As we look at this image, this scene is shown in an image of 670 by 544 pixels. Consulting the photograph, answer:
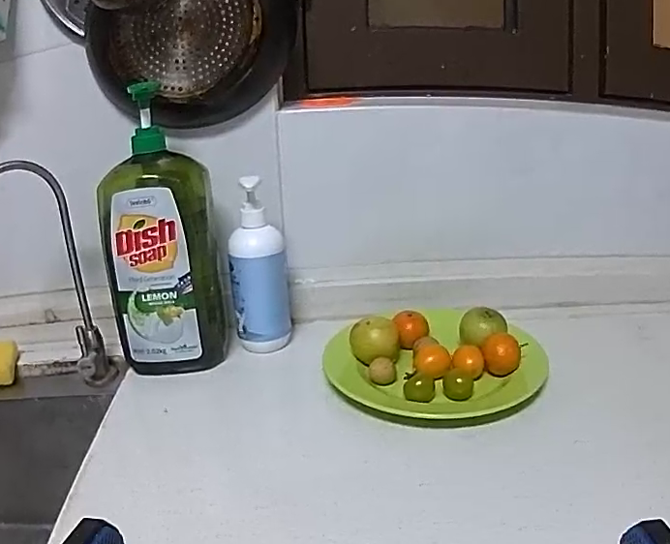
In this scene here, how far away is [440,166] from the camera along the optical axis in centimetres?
67.1

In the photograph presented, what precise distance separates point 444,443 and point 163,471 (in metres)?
0.233

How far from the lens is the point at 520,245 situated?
70.8 cm

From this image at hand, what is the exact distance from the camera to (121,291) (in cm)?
56.7

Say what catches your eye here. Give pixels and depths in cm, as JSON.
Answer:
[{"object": "green plate", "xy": [474, 409], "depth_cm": 47.9}]

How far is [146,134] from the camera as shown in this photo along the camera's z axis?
55.0 cm

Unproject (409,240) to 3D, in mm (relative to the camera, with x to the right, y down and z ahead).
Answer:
(87, -38, 701)

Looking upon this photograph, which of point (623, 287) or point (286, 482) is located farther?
point (623, 287)

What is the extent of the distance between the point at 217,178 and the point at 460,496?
43.6 centimetres

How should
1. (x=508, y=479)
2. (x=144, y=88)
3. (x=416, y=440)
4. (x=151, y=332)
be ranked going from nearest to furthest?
(x=508, y=479), (x=416, y=440), (x=144, y=88), (x=151, y=332)

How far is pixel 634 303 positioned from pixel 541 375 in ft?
0.956

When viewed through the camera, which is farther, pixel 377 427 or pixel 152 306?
pixel 152 306

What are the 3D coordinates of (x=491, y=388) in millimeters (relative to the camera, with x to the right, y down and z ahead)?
(146, 107, 533)

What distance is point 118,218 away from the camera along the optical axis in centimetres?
54.1

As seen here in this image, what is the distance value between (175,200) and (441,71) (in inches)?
14.43

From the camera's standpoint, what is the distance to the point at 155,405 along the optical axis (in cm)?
54.9

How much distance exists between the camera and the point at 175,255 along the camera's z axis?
21.92 inches

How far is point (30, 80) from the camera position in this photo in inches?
23.83
